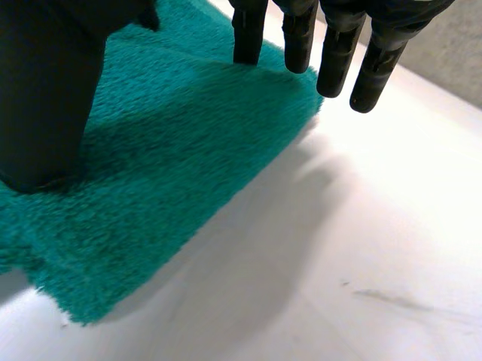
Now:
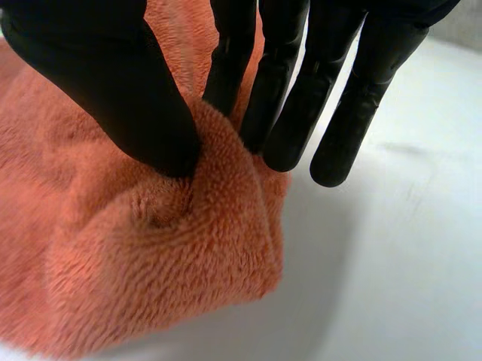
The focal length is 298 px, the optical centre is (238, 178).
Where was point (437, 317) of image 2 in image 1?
out of view
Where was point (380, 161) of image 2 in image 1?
[365, 320]
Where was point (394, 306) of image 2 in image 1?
out of view
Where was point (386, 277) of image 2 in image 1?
out of view
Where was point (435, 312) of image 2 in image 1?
out of view
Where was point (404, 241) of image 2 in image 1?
out of view
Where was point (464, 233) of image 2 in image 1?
out of view
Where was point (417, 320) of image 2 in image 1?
out of view
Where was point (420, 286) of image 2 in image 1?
out of view
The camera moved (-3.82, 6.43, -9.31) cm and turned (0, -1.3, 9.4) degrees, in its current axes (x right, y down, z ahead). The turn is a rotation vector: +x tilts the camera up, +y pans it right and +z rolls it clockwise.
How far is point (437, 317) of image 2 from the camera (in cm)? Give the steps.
Match in image 1: out of view, so can't triangulate
Estimated depth ~ 14.0 cm
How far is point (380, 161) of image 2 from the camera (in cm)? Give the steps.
Match in image 1: (365, 320)
Lens distortion: small
Without the rotation = (365, 320) rotated by (0, 1.3, -9.4) degrees = (395, 298)
Disparity in y = 298 - 161 = 137 px
Pixels from centre = 298 - 178 = 120 px
Depth = (focal length * move down - pixels from centre * move ahead) / disparity = (298 * 6.43 - 120 * (-9.31)) / 137 = (1916.14 - (-1117.2)) / 137 = 3033.34 / 137 = 22.1 cm
